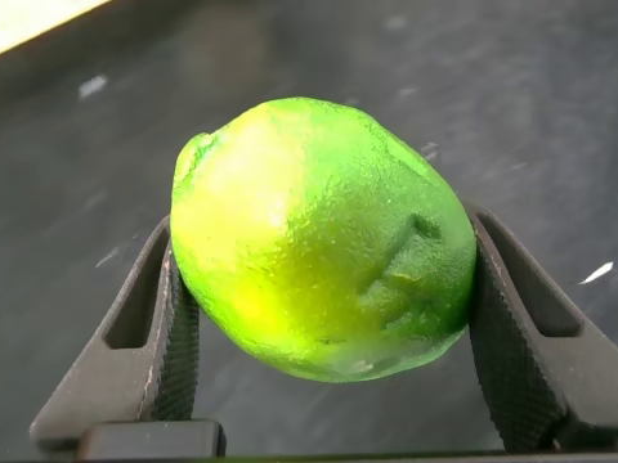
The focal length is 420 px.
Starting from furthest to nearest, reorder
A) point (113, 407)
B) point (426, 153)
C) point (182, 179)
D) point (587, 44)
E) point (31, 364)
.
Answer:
point (587, 44) → point (426, 153) → point (31, 364) → point (182, 179) → point (113, 407)

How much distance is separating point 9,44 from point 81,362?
17.0 centimetres

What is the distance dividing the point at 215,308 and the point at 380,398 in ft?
0.617

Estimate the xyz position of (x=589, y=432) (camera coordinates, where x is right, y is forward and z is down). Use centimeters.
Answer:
(4.2, 6.4, 3.0)

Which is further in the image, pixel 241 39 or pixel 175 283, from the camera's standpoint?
pixel 241 39

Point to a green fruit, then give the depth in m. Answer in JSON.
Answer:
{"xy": [321, 241], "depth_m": 0.075}

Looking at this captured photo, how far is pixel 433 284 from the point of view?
87mm

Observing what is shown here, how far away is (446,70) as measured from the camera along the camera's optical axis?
0.238 metres

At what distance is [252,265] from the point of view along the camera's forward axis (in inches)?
3.02

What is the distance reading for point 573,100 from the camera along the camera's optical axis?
265 mm

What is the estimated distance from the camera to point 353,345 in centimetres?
8.4

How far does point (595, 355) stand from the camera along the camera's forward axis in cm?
7.5

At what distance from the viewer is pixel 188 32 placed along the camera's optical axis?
19.7 cm

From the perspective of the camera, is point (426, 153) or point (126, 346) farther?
point (426, 153)

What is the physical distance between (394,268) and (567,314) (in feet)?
0.115

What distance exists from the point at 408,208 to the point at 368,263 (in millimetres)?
14

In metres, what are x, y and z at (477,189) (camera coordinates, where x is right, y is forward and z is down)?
(0.099, 0.251, -0.025)

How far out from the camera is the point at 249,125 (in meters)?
0.082
